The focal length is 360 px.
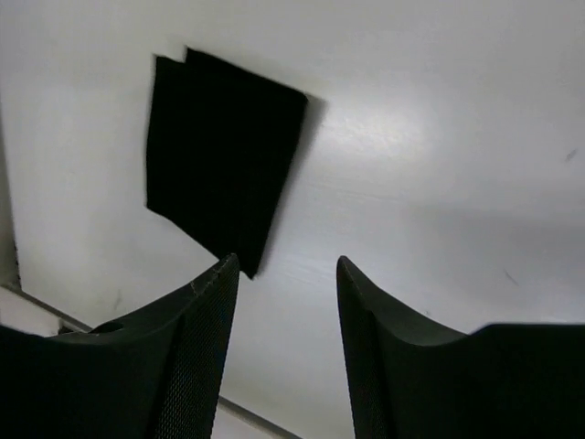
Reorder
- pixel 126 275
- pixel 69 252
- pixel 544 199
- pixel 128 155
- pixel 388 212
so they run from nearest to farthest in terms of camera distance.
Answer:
pixel 544 199 → pixel 388 212 → pixel 128 155 → pixel 126 275 → pixel 69 252

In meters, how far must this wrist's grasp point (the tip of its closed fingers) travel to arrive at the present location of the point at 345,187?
0.18

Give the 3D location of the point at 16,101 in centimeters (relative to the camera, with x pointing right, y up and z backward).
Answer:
(-42.5, 17.2, -53.2)

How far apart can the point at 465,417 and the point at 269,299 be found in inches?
13.95

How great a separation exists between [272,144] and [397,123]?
114 millimetres

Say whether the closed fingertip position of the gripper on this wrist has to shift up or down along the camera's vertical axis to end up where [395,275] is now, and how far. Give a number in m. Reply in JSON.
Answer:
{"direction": "down", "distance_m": 0.033}

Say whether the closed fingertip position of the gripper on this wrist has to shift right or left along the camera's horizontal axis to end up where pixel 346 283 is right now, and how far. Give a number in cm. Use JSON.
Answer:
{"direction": "right", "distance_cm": 2.1}

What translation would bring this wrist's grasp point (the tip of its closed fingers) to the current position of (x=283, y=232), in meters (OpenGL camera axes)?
(-0.011, 0.003, -0.210)

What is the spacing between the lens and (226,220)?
1.249ft

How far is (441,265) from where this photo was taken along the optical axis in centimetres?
29.5

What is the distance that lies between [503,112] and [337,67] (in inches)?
5.27

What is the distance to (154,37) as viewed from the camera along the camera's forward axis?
38.6 cm

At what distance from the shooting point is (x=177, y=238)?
43.0 cm

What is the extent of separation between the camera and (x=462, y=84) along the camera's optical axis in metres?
0.26

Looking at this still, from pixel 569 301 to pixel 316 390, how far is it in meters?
0.25

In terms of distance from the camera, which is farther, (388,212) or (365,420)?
(388,212)

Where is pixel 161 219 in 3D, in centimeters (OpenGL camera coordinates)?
(-17.0, -0.4, -43.6)

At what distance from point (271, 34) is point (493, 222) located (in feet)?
0.81

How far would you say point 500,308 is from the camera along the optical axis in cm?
28.1

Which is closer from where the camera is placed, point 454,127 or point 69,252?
point 454,127

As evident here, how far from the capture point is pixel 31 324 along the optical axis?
0.64m

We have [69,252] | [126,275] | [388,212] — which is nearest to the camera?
[388,212]

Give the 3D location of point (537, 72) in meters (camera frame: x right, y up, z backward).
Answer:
(0.161, 0.098, -0.241)

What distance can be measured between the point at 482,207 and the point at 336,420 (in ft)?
0.87

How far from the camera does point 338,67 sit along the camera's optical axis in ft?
0.99

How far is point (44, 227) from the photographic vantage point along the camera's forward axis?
0.56 m

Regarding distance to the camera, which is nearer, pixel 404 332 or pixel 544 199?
pixel 404 332
